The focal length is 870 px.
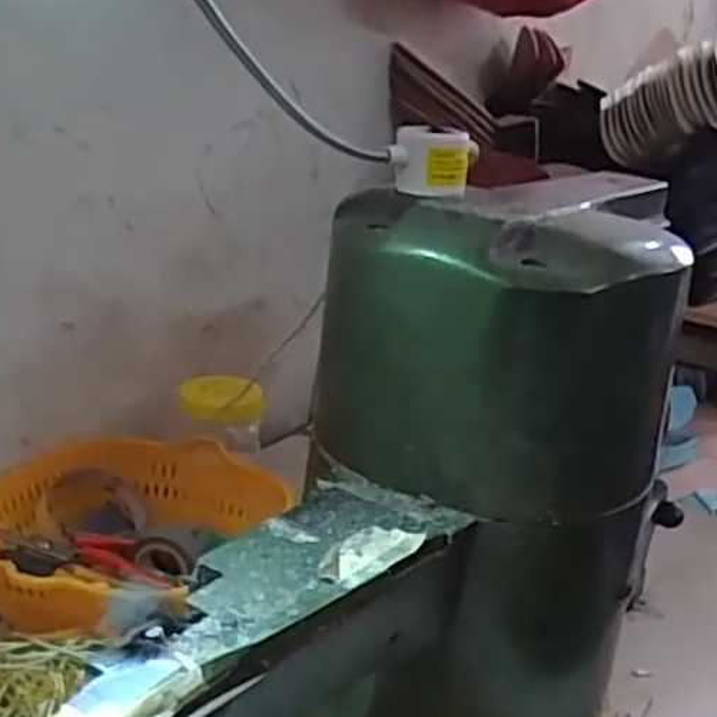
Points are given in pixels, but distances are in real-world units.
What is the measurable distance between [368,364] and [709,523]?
53.4 centimetres

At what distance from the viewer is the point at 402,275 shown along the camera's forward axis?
437 mm

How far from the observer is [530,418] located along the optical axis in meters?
0.437

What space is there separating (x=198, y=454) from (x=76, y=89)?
0.916 ft

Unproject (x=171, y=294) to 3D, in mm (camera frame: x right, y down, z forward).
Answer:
(-160, -53, 780)

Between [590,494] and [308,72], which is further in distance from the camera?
[308,72]

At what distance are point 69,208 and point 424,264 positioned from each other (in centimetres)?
35.5

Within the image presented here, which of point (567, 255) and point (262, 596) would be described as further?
point (567, 255)

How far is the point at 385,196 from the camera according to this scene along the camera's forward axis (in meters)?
0.502

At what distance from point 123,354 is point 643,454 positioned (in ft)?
1.483

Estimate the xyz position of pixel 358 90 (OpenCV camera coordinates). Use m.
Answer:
(0.003, -0.270, 0.934)

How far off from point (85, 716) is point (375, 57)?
0.797m

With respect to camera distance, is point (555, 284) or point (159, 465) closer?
point (555, 284)

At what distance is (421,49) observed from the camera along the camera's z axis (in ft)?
3.769

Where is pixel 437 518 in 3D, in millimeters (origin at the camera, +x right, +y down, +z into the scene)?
(41, 82, 437)

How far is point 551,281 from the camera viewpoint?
1.353ft

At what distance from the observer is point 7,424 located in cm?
65.6

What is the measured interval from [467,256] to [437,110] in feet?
2.005

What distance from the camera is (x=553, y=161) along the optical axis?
41.76 inches

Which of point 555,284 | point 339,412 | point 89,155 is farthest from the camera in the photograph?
point 89,155

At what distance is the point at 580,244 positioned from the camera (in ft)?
1.430

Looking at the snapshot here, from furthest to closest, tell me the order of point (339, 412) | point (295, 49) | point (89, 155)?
point (295, 49), point (89, 155), point (339, 412)

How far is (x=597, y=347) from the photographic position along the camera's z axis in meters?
0.430
